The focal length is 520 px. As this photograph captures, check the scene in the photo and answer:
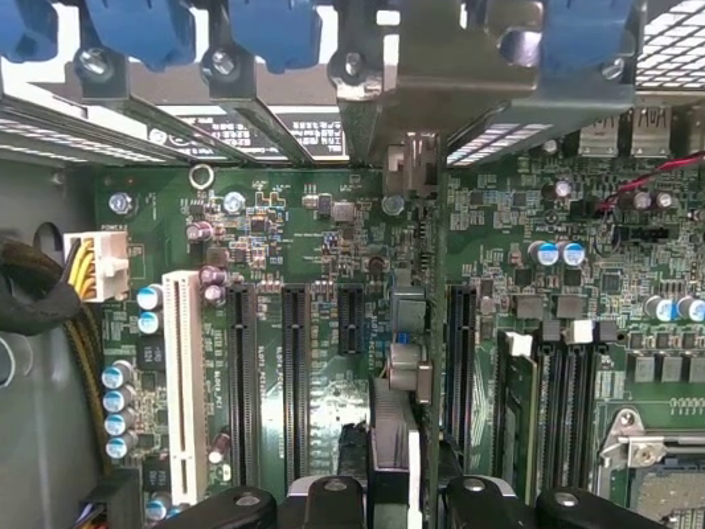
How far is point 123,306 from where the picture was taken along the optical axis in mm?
196

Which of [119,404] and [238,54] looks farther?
[119,404]

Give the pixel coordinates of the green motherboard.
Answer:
(303, 210)

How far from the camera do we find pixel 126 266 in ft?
0.623

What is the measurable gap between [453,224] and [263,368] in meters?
0.089

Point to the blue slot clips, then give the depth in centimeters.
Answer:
(144, 12), 7.0 centimeters

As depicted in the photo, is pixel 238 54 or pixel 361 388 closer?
pixel 238 54

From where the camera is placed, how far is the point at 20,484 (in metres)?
0.163

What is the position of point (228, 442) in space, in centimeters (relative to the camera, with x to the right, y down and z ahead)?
(-4.8, 6.8, 19.8)

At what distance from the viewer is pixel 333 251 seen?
0.635ft

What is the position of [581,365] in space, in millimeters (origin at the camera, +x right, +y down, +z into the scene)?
(86, 38, 191)

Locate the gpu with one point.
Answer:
(397, 409)

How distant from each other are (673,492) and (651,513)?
12 millimetres

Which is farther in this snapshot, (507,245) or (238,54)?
(507,245)

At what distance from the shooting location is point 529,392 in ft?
0.577

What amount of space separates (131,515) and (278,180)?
0.446ft

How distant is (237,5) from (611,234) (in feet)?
0.546

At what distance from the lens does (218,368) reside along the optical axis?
0.197 m

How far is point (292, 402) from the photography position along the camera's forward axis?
0.648ft

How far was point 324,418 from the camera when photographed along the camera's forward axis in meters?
0.198
